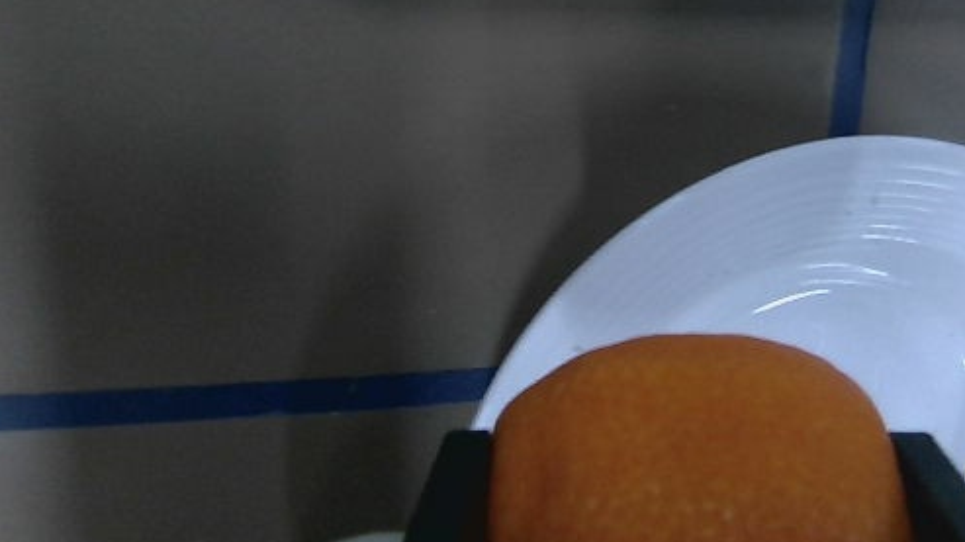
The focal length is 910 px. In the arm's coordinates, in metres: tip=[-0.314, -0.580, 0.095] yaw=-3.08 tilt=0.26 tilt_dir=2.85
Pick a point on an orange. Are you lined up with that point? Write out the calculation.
Orange: pixel (701, 476)
Where the gripper would land: (684, 476)
Offset right in the picture ≈ -0.002 m
Offset up in the picture ≈ 0.009 m
Picture right, in the arm's axes = (cos(yaw), sin(yaw)) = (cos(-3.08), sin(-3.08)) = (-0.998, -0.062)
Picture up, in the arm's axes = (-sin(yaw), cos(yaw)) = (0.062, -0.998)
Move = offset right × picture right + offset up × picture up = -0.002 × (-0.998, -0.062) + 0.009 × (0.062, -0.998) = (0.003, -0.009) m
New position = tip + move = (-0.314, -0.580) + (0.003, -0.009) = (-0.311, -0.589) m
Distance to move = √(0.003² + (-0.009)²) = 0.009 m
Lined up (within 0.02 m)? 0.009 < 0.02, so yes
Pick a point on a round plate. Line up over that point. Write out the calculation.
Round plate: pixel (924, 265)
Where the gripper would land: (684, 476)
Offset right in the picture ≈ 0.090 m
Offset up in the picture ≈ 0.010 m
Picture right, in the arm's axes = (cos(yaw), sin(yaw)) = (cos(-3.08), sin(-3.08)) = (-0.998, -0.062)
Picture up, in the arm's axes = (-sin(yaw), cos(yaw)) = (0.062, -0.998)
Move = offset right × picture right + offset up × picture up = 0.090 × (-0.998, -0.062) + 0.010 × (0.062, -0.998) = (-0.089, -0.016) m
New position = tip + move = (-0.314, -0.580) + (-0.089, -0.016) = (-0.403, -0.596) m
Distance to move = √((-0.089)² + (-0.016)²) = 0.090 m
Lined up already (within 0.02 m)? 0.090 ≥ 0.02, so no
